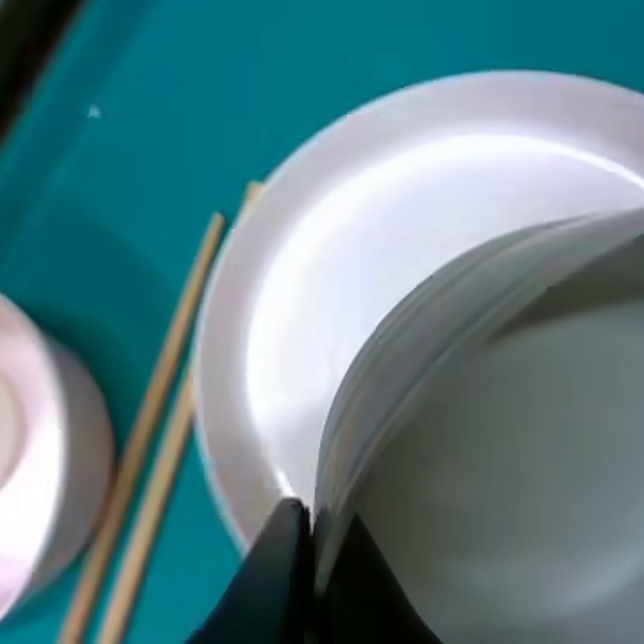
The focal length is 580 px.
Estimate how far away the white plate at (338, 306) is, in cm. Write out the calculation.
Real size: about 18.4 cm
Opposite edges: (198, 401), (634, 92)
Size in pixels = sqrt((634 - 198)^2 + (401 - 92)^2) = 534 px
Depth = focal length * real size / size in pixels = 580 * 18.4 / 534 = 20.0 cm
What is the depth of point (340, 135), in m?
0.21
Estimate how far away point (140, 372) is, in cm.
23.6
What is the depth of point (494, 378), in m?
0.11
